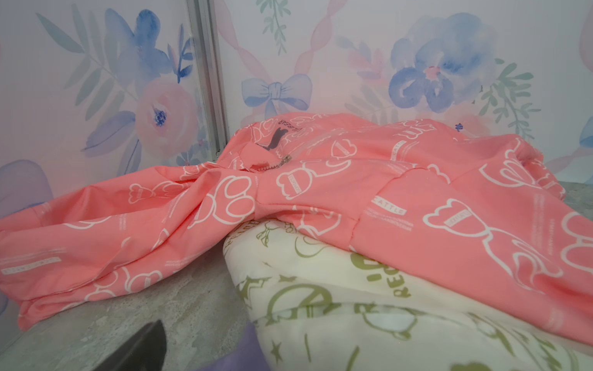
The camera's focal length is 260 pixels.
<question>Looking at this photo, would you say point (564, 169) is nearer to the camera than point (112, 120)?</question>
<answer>no</answer>
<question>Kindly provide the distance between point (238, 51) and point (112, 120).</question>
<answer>about 25.5cm</answer>
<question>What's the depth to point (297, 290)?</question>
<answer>about 13.9cm</answer>
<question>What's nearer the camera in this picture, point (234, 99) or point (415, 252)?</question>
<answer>point (415, 252)</answer>
